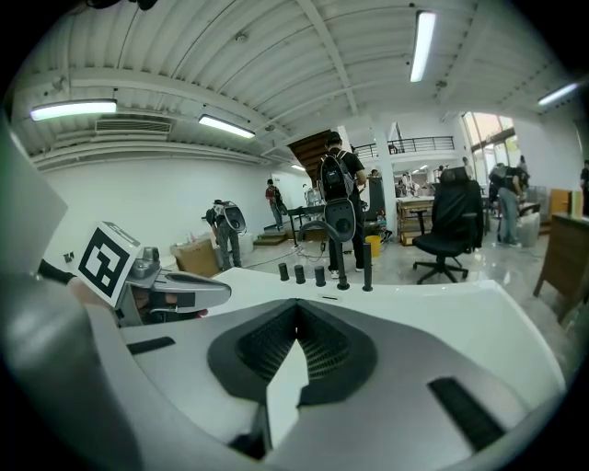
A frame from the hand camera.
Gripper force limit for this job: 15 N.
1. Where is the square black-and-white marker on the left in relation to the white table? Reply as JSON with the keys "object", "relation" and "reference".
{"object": "square black-and-white marker", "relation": "next to", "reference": "white table"}
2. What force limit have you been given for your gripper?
My gripper force limit for this job is 15 N.
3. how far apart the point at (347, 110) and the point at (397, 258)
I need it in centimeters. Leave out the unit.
299
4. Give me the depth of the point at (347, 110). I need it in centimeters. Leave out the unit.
225
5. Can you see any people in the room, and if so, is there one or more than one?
Yes, more than one
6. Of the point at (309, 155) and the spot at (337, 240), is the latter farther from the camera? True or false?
False
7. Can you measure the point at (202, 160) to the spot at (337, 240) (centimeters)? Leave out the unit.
380
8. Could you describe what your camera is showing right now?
A fisheye view over a white table with a row of dark upright cylinders, in a large white-walled room where several people wearing backpacks are standing near an empty black office chair.
